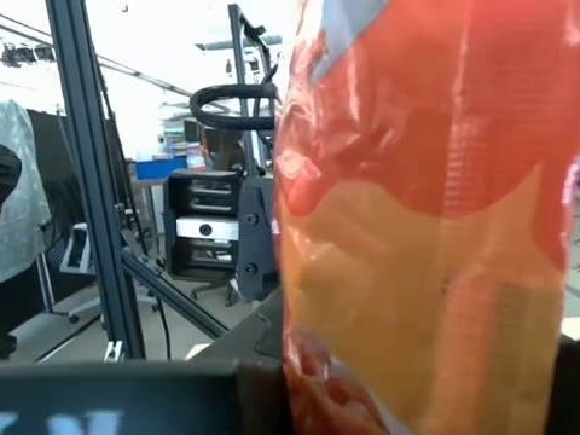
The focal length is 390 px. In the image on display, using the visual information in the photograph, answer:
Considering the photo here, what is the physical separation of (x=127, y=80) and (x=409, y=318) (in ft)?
15.239

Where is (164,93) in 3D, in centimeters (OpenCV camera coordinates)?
(-131.9, -132.1, 430.4)

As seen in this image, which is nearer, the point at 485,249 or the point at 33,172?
the point at 485,249

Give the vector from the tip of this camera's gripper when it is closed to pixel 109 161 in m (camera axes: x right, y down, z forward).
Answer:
(-0.250, -0.091, 0.417)

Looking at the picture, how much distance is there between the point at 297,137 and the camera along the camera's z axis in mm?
64

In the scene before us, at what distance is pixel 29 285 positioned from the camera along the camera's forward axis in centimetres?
316.3

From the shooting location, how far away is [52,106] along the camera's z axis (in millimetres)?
3563

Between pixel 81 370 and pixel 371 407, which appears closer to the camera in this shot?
pixel 81 370

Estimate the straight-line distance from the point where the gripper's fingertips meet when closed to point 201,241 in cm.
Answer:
12.3

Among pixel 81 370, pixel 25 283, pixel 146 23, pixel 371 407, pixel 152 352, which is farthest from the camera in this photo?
pixel 146 23

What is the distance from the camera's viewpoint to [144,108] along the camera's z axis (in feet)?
13.746

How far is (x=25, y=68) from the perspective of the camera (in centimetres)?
396.8

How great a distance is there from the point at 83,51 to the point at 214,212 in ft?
1.347

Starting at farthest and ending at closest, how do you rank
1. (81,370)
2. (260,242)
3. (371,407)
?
(260,242) → (371,407) → (81,370)

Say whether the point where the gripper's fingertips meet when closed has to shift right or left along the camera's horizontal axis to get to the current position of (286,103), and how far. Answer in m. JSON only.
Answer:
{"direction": "left", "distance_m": 0.020}

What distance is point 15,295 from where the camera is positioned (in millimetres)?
3056

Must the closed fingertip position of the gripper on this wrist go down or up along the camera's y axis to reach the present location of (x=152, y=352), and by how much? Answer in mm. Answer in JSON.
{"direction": "down", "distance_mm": 197}

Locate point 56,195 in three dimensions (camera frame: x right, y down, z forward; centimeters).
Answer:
(-189.1, -18.1, 334.5)

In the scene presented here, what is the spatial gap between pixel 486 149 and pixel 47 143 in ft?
12.985

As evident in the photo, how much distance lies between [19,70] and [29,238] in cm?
188.1

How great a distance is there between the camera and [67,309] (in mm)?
3373

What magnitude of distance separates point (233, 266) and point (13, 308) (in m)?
3.519

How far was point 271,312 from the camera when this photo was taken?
7.5 cm

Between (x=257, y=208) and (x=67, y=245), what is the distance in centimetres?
361.6

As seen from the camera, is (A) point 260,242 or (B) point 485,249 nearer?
(B) point 485,249

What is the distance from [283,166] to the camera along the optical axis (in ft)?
0.219

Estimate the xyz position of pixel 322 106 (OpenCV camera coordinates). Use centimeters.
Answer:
(0.5, -1.7, 6.1)
